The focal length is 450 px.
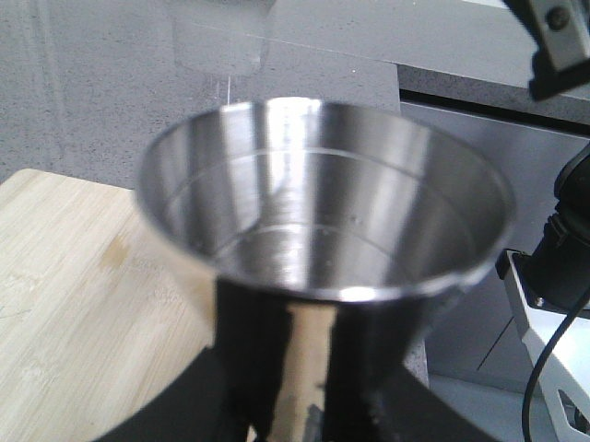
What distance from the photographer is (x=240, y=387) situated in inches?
2.81

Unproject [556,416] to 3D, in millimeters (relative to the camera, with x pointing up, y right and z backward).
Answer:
(-193, 235, -413)

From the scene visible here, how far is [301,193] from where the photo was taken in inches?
4.61

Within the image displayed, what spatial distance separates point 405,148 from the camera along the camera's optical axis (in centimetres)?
10.4

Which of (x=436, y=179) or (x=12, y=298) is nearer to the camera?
(x=436, y=179)

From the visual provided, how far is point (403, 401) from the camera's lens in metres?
0.070

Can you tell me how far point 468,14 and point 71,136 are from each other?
3.261ft

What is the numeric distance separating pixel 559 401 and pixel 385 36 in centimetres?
65.6

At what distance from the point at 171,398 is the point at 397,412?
33mm

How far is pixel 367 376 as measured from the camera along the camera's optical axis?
0.216ft

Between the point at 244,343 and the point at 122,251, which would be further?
the point at 122,251

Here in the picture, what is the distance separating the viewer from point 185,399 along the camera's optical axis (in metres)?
0.068

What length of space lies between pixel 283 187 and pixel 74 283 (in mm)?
207

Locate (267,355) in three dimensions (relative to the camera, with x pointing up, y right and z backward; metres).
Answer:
(-0.021, -0.004, -0.062)

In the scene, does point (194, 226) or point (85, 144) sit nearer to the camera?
point (194, 226)

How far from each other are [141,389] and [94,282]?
7.9 centimetres

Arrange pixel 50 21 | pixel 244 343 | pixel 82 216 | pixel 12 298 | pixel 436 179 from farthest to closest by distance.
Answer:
pixel 50 21 → pixel 82 216 → pixel 12 298 → pixel 436 179 → pixel 244 343

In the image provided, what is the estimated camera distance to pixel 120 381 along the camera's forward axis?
22.7 centimetres

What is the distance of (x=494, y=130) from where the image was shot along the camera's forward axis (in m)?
0.762

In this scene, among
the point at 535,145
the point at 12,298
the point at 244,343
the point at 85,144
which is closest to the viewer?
the point at 244,343

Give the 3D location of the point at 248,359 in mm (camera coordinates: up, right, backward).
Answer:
(-22, -7, -64)

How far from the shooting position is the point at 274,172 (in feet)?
0.370

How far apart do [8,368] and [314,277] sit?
0.187 metres
